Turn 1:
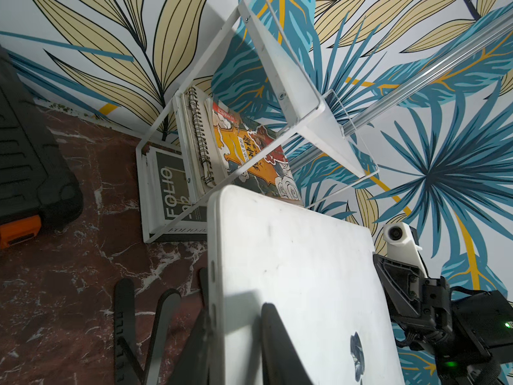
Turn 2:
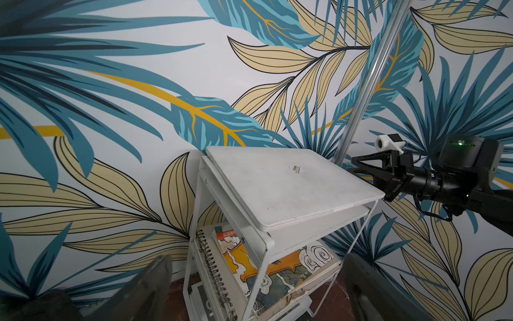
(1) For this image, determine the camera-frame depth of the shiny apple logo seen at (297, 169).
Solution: Roughly 35.3 centimetres.
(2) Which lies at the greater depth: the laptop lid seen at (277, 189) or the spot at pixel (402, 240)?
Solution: the spot at pixel (402, 240)
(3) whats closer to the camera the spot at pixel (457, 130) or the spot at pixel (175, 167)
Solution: The spot at pixel (175, 167) is closer to the camera.
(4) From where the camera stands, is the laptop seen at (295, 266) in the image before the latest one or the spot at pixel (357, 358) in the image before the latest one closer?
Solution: The laptop seen at (295, 266) in the image before the latest one, by the look of it.
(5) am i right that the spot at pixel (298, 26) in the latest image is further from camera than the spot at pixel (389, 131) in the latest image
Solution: Nope
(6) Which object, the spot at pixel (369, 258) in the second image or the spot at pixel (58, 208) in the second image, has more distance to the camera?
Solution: The spot at pixel (369, 258) in the second image, I'd say.
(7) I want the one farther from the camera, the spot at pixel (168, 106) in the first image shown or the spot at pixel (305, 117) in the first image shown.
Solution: That's the spot at pixel (168, 106) in the first image shown.
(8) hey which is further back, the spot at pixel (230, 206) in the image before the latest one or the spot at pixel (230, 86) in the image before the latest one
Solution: The spot at pixel (230, 86) in the image before the latest one, I'd say.
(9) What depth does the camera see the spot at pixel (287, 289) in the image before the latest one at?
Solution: I'd say 11.7 centimetres.
